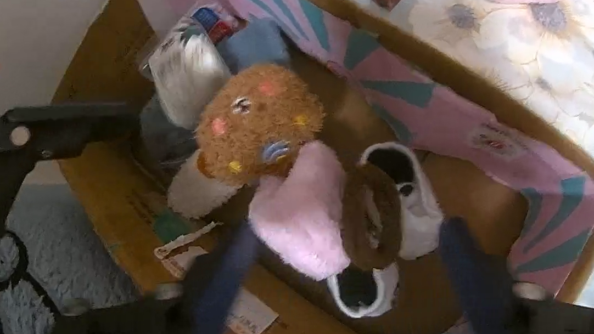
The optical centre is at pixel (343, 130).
**how far is the brown plush toy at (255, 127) from the camera along each axis (x forward, y left, z up)? give three numbers in cm.**
17.4, 4.4, 0.3

**Please state where the brown scrunchie is relative to the camera as three numbers (x, y, z) in cm, using axes x forward, y left, z up.**
17.6, -1.5, -2.6

**Give me the signed offset of the pink fluffy slipper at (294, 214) from the camera along each of the axes x forward, y left, z up, in cm.**
16.9, 2.2, -4.1

